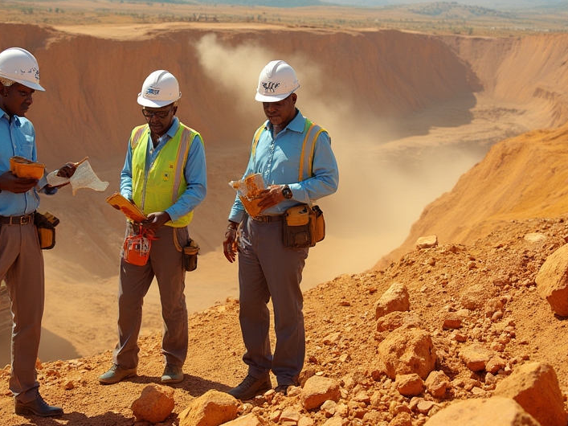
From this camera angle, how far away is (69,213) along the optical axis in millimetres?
16477

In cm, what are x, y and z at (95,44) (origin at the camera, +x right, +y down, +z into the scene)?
(-654, -583, 2156)

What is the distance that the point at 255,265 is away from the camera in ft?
14.0

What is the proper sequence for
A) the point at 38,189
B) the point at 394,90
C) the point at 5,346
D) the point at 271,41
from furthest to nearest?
the point at 394,90, the point at 271,41, the point at 5,346, the point at 38,189

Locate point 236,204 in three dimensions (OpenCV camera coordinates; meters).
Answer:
(-0.33, -0.06, 4.37)

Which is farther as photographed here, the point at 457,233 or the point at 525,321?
the point at 457,233

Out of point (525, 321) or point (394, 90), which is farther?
point (394, 90)

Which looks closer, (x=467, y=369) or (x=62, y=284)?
(x=467, y=369)

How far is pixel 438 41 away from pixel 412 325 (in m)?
43.9

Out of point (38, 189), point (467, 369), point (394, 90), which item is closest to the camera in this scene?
point (467, 369)

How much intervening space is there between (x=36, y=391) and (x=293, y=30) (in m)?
29.2

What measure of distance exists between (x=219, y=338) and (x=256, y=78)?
2174 cm

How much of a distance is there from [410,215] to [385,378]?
1852cm

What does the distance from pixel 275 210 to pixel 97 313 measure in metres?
9.62

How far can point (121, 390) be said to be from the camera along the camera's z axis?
4597 millimetres

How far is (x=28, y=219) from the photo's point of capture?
4.05m

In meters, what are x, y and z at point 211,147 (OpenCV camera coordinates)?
(-2.67, -2.41, 23.25)

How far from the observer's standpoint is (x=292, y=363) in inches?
168

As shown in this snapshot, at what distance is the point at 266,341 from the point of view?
4.41m

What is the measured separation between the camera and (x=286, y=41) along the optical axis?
2980 cm

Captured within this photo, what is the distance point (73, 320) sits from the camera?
12.1 m

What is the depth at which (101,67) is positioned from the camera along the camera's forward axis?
2164cm

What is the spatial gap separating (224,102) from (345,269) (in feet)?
35.5
